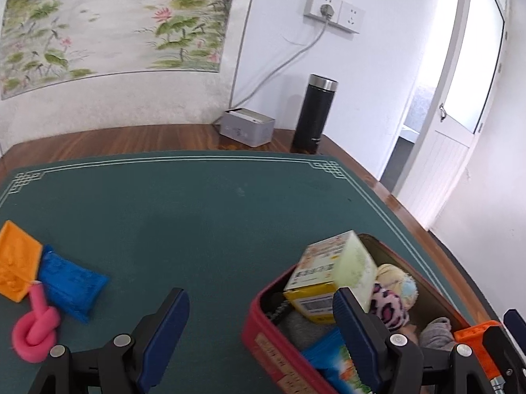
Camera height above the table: 0.212 m.
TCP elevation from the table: 0.102 m.
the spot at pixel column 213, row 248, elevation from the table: 0.000 m.
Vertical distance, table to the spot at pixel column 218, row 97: 0.075 m.
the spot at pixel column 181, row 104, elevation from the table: 0.051 m.
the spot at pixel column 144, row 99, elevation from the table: 0.067 m.
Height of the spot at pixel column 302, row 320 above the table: 0.056 m.
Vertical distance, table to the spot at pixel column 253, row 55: 0.203 m.
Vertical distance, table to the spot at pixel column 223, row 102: 0.062 m.
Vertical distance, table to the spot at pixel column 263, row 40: 0.249 m.
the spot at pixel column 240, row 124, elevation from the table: 0.041 m.
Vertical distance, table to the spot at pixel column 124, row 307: 0.000 m.
